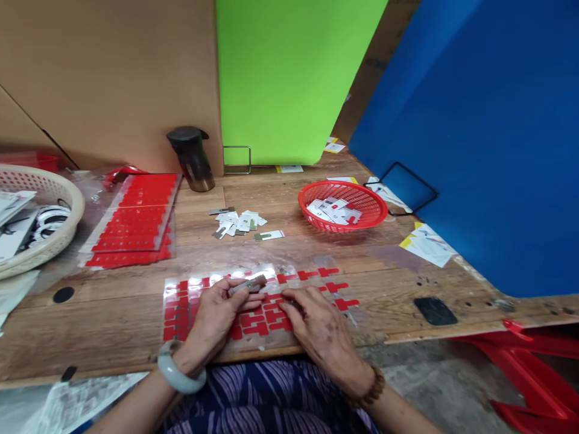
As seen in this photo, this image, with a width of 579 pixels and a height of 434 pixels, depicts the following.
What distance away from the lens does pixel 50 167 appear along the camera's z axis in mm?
350

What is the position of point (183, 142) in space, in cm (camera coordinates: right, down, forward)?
(-21.2, -20.2, 34.6)

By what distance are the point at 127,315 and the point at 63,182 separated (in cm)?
37.3

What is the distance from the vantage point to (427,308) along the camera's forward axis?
36.7 cm

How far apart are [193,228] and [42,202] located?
1.236ft

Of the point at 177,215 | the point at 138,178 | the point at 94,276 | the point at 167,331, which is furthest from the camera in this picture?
the point at 138,178

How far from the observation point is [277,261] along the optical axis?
1.217 ft

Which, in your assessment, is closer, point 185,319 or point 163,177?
point 185,319

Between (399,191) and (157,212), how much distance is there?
0.60 m

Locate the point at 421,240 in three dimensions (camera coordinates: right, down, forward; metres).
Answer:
(0.266, 0.065, 0.478)

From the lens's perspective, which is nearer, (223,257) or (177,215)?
(223,257)

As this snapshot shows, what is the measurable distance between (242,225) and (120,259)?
26.4 cm

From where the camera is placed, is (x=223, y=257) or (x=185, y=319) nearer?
(x=185, y=319)

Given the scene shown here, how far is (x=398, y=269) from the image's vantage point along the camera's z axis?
0.41m

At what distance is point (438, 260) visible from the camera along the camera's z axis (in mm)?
449

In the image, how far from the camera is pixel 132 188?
0.43 metres

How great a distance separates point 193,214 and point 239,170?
25.5 cm

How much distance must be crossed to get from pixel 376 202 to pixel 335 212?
0.08m

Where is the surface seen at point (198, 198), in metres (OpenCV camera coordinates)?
(-0.235, -0.063, 0.452)

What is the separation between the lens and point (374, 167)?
612mm

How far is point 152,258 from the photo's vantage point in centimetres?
31.7

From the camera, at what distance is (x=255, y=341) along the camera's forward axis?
0.27 meters

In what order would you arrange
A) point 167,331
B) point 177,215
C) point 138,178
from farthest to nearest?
point 138,178 → point 177,215 → point 167,331
